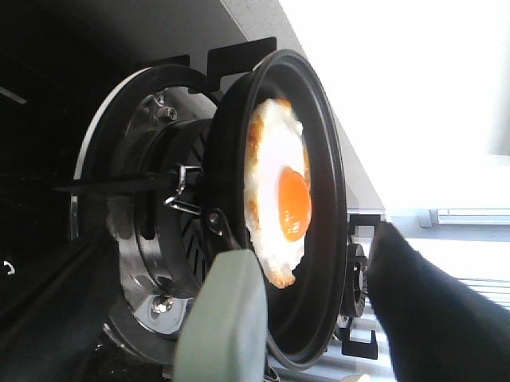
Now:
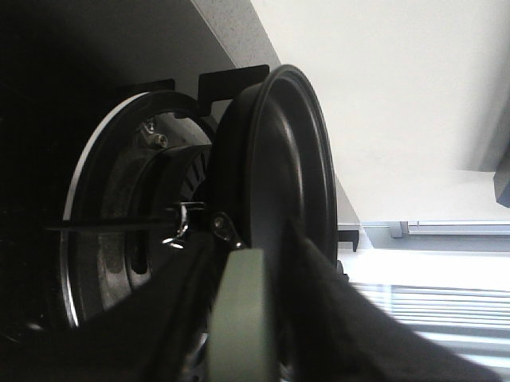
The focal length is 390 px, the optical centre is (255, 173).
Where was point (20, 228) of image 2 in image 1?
[31, 189]
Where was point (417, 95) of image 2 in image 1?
[442, 74]
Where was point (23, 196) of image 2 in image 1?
[34, 161]
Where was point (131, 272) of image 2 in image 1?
[140, 238]
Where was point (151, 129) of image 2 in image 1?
[160, 102]
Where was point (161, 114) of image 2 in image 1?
[170, 88]
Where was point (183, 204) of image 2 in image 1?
[183, 167]
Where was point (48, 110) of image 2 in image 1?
[58, 80]
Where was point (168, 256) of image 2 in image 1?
[174, 223]
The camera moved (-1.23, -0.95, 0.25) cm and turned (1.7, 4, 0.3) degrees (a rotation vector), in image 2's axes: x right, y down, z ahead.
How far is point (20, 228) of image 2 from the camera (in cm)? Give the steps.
In image 1: (31, 189)
Lens distortion: small
Without the rotation = (31, 189) rotated by (-1.7, -4, -0.3) degrees = (-7, 203)
Shift in x = -7 - 20 = -27 px
Pixels from centre = -7 - 255 = -262 px
Depth = (focal length * move right - pixels from centre * move ahead) / shift = (390 * (-1.23) - (-262) * 0.25) / (-27) = (-479.7 - (-65.5)) / (-27) = -414.2 / (-27) = 15.3 cm
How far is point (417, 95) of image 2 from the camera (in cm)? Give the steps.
In image 1: (442, 74)
Lens distortion: small
Without the rotation = (442, 74) rotated by (-1.7, -4, -0.3) degrees = (408, 88)
Shift in x = 408 - 417 = -9 px, too small to triangulate
Depth by eye ≈ 55.3 cm
